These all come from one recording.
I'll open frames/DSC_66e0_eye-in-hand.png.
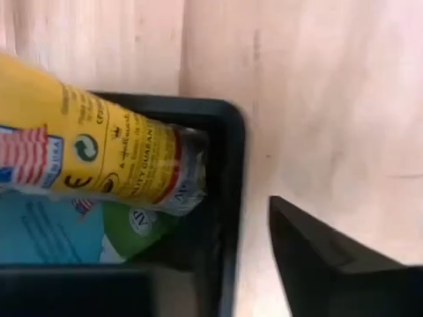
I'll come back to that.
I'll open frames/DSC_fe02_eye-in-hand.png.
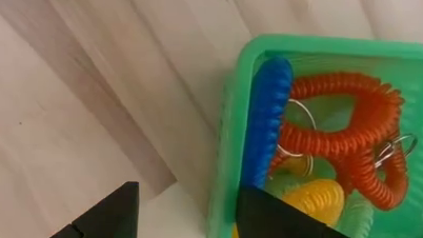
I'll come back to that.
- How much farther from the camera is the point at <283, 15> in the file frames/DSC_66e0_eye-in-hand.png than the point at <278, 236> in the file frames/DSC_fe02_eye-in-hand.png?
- 3.1cm
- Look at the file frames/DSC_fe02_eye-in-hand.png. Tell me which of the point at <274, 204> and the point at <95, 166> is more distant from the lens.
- The point at <95, 166>
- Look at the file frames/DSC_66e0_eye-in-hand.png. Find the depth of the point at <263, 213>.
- 12.9cm
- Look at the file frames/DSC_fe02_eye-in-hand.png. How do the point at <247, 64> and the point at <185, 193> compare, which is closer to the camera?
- The point at <247, 64>
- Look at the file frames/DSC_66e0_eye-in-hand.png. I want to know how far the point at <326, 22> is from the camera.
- 10.7cm
